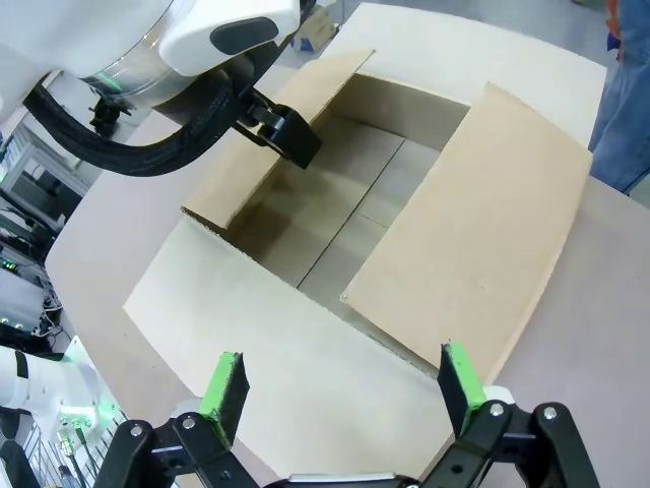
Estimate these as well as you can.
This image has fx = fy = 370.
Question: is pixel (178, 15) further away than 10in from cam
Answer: no

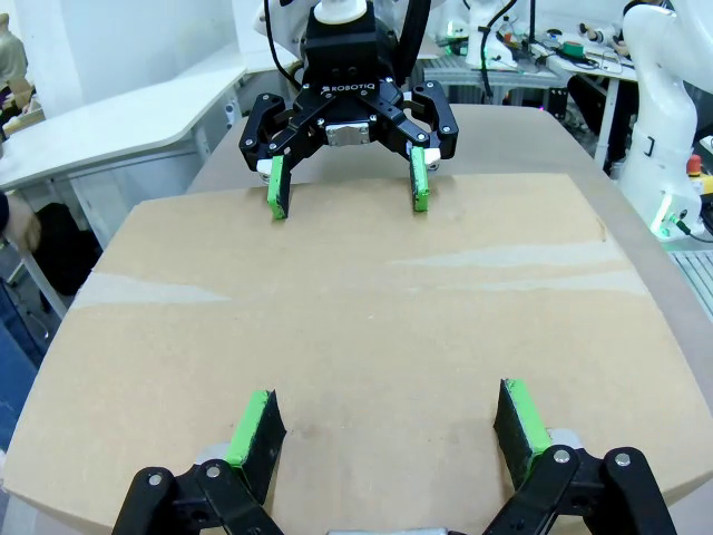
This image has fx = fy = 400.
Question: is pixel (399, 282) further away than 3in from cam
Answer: yes

